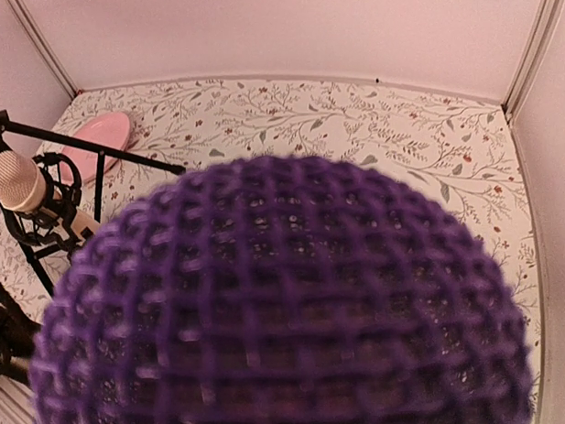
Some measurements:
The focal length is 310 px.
The distance from the camera to the black cradle at (44, 219) is 23.3 centimeters.
From the lens, the beige microphone at (16, 179) is about 19.4 centimeters away.
The depth at the spot at pixel (507, 84) is 49.0 centimeters.
Seen from the camera, the spot at pixel (471, 72) lies at a depth of 50.3 centimeters.
